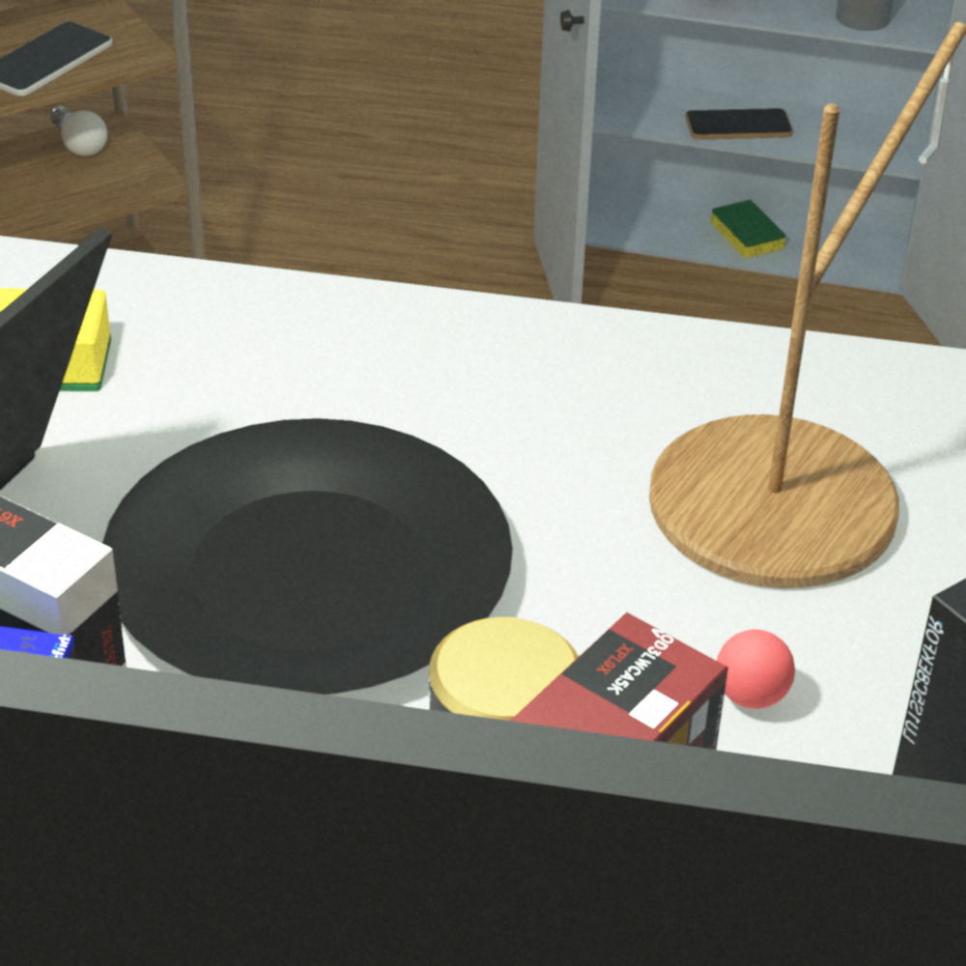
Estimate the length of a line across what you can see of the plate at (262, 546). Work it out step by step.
Actual size ≈ 23.3 cm
Endpoints: (108, 525), (506, 581)
Size in pixels = √((506 − 108)² + (581 − 525)²) = 402 px
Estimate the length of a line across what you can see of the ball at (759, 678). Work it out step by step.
Actual size ≈ 4.1 cm
Endpoints: (748, 630), (766, 706)
Size in pixels = √((766 − 748)² + (706 − 630)²) = 78 px
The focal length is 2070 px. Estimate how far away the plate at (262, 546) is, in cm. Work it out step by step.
Distance from the camera = focal length × actual size ÷ size in pixels = 2070 × 23.3 ÷ 402 = 120.0 cm
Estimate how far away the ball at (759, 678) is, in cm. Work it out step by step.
Distance from the camera = focal length × actual size ÷ size in pixels = 2070 × 4.1 ÷ 78 = 108.8 cm
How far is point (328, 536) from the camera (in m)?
1.216
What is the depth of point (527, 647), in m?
1.001
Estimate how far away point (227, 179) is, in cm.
325.9
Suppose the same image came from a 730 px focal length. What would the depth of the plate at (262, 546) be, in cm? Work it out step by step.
Distance from the camera = focal length × actual size ÷ size in pixels = 730 × 23.3 ÷ 402 = 42.3 cm
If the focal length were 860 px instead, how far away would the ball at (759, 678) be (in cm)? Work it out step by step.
Distance from the camera = focal length × actual size ÷ size in pixels = 860 × 4.1 ÷ 78 = 45.2 cm
